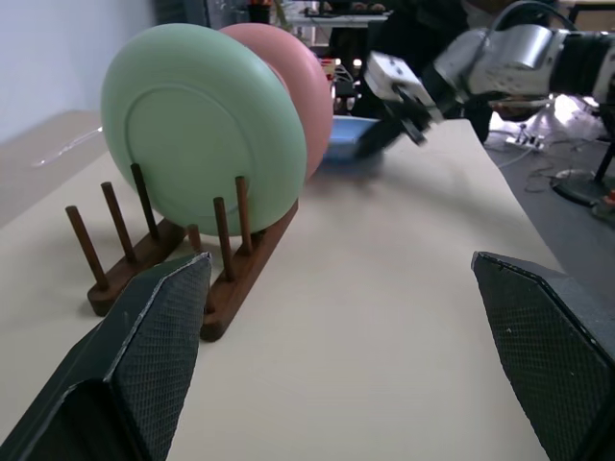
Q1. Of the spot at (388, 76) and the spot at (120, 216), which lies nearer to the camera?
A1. The spot at (120, 216).

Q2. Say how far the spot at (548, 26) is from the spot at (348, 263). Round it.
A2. 13 inches.

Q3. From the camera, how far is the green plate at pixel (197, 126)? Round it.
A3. 12 inches.

